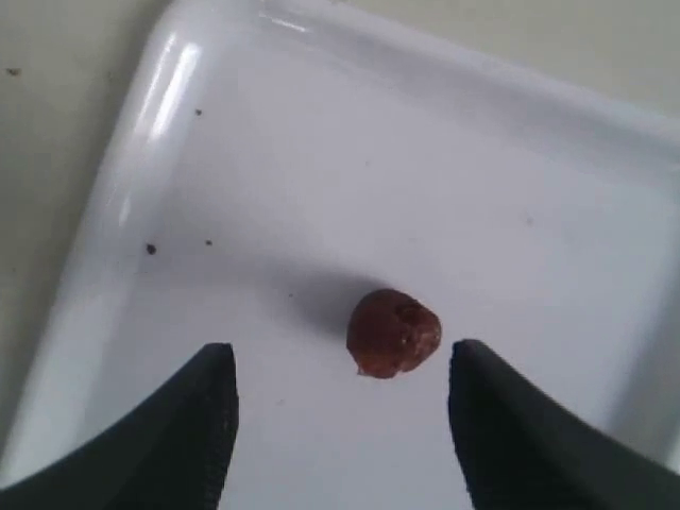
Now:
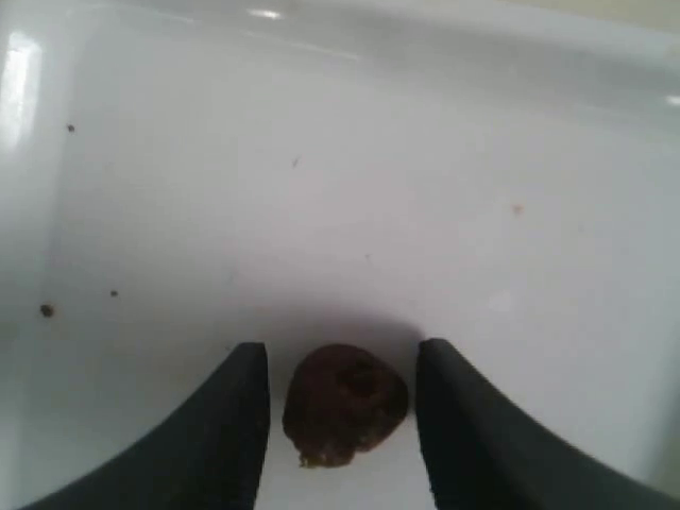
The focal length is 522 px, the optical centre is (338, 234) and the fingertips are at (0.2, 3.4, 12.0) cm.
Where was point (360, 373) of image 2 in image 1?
[408, 309]
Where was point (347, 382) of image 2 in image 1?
[399, 314]
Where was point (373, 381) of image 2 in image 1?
[418, 316]
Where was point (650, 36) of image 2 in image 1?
[620, 109]
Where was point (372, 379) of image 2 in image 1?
[417, 314]
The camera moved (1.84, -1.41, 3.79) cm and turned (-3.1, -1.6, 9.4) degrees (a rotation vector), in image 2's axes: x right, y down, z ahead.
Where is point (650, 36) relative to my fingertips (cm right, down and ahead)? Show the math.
Same point in image 1: (620, 109)
Lens distortion: too large to triangulate
Depth ≈ 10.4 cm
Right of the camera = (x - centre x) · depth / focal length = (650 - 338) · 10.4 / 522 = 6.2 cm
Down from the camera = (y - centre y) · depth / focal length = (36 - 234) · 10.4 / 522 = -3.9 cm
Offset = (right, down, depth) - fingertips = (6.2, -3.9, 10.4) - (0.2, 3.4, 12.0) = (6.0, -7.3, -1.6) cm
Between the fingers? no
